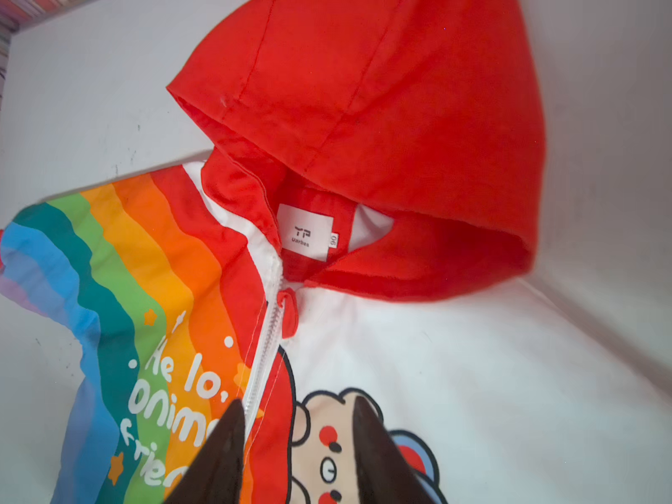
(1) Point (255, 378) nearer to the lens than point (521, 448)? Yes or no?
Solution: No
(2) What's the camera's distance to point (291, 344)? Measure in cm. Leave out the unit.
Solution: 20
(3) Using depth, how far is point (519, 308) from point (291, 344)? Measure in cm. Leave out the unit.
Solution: 14
